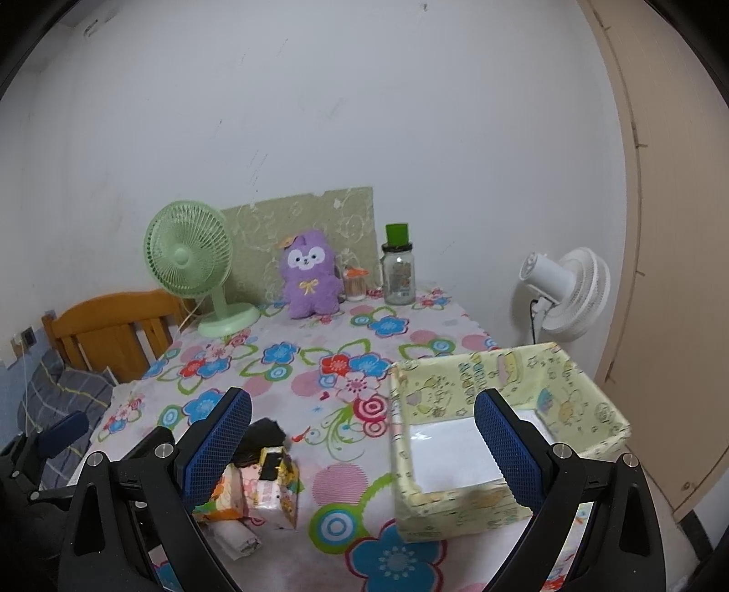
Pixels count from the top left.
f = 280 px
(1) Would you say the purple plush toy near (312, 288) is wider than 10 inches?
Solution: No.
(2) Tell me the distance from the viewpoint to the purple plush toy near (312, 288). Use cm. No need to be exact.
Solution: 63
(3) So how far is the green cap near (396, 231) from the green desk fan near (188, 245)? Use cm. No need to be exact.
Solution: 44
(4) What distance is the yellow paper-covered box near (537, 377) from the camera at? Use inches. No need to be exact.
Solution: 11
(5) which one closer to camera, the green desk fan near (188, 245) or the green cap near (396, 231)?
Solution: green desk fan
